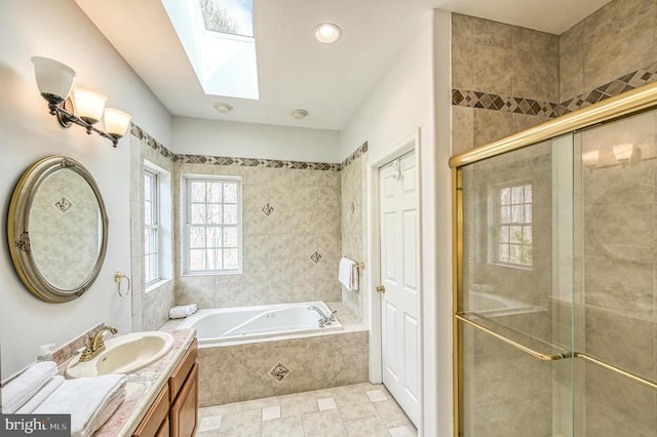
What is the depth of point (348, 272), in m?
2.88
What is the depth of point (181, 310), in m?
2.90
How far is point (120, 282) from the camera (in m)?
1.93
